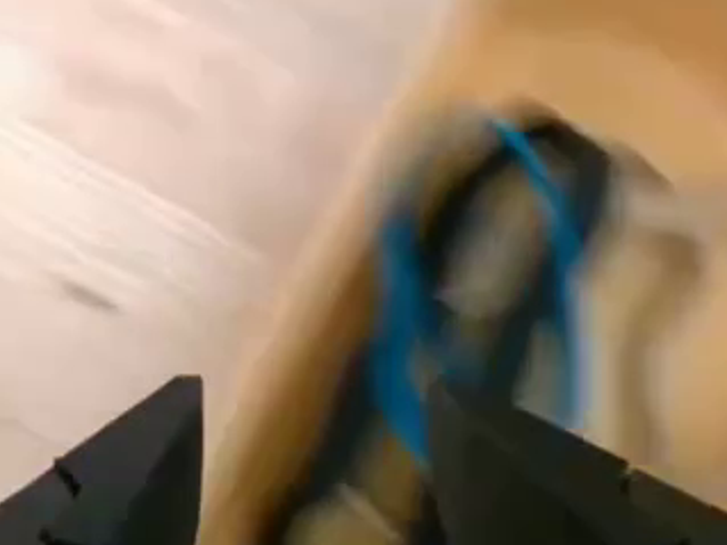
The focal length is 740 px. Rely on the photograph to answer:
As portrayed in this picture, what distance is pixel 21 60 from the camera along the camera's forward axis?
0.190 meters

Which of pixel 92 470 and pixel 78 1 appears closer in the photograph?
pixel 92 470

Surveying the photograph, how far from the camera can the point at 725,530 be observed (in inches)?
2.68

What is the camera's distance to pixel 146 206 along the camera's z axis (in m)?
0.193

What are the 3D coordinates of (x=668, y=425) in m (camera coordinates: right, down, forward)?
(0.076, 0.039, 0.201)

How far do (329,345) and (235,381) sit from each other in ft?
0.088

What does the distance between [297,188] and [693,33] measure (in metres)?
0.103

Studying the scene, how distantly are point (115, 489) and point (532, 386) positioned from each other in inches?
5.59

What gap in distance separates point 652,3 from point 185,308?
0.463 ft

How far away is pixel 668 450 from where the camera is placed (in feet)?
0.659

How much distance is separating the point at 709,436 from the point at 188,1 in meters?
0.176

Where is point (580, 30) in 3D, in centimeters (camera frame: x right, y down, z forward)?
(5.3, -6.1, 19.6)

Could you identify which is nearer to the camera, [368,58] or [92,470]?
[92,470]

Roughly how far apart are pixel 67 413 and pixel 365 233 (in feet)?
0.311

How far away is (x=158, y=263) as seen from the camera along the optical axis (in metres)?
0.194

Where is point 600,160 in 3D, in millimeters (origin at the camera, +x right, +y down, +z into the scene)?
(57, -27, 193)

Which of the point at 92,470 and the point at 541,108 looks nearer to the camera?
the point at 92,470

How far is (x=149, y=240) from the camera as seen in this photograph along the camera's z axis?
0.634ft

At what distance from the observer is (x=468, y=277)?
0.192 meters

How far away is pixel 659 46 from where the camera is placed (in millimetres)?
196

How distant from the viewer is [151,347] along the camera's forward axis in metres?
0.194
